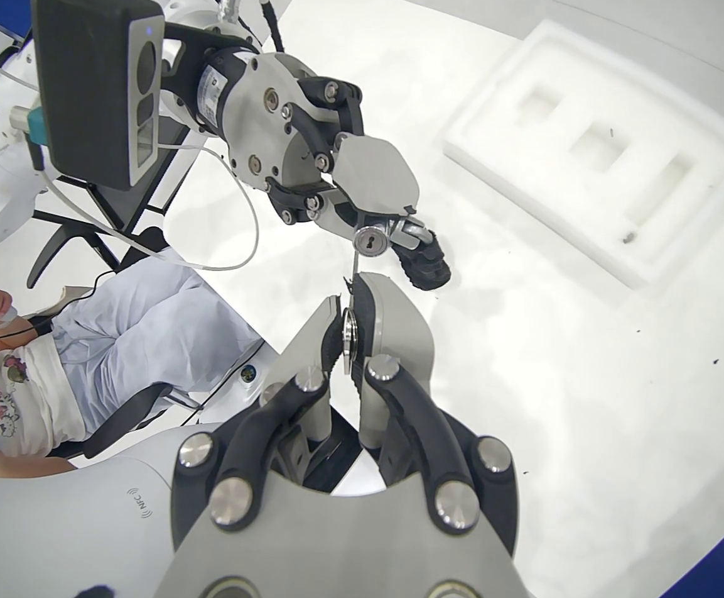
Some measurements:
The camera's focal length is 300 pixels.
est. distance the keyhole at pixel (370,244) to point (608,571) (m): 0.517
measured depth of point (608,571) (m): 0.342
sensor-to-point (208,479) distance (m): 0.065
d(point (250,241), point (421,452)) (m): 0.537
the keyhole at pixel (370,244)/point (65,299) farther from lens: point (65,299)
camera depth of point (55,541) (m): 0.219
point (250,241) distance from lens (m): 0.539
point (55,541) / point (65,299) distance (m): 0.810
